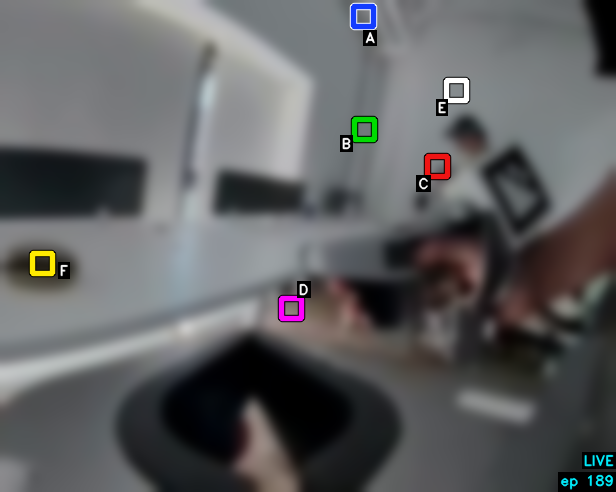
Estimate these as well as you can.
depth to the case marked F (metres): 0.3
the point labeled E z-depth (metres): 2.3
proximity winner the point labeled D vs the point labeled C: point labeled D
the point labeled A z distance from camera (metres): 1.8
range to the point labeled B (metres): 2.5
